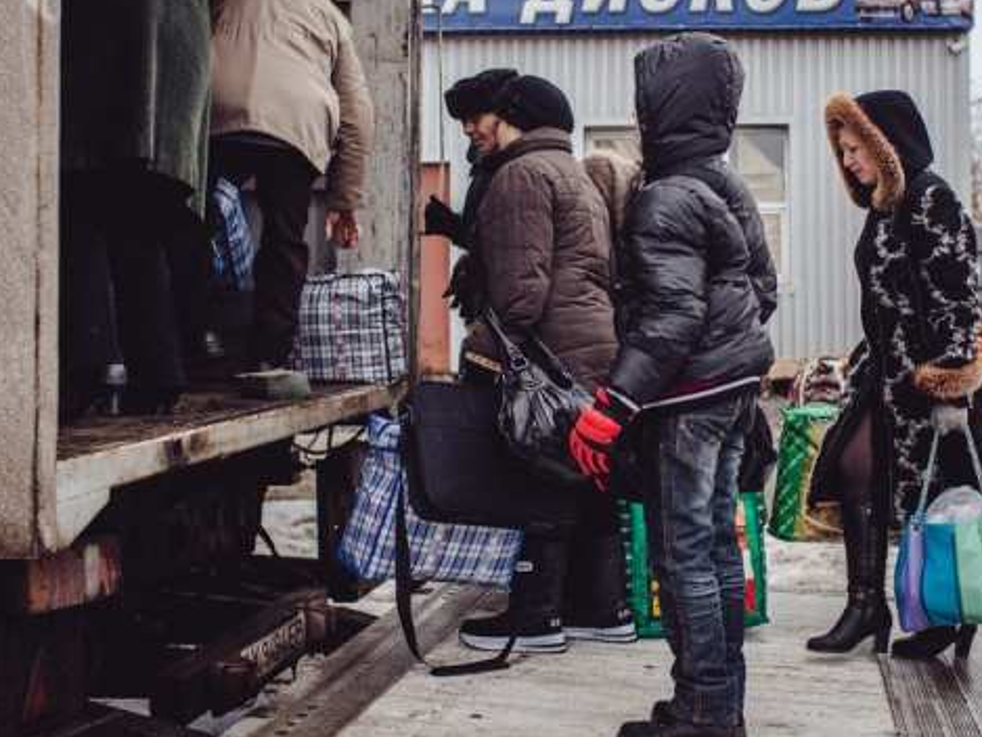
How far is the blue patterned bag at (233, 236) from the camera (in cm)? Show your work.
Edges: (234, 185), (234, 290)
Physical size ≈ 35.9 cm
Size in pixels = 290 - 185 = 105 px
Focal length ≈ 1220 px
Depth = focal length × physical size / size in pixels = 1220 × 35.9 / 105 = 417.1 cm
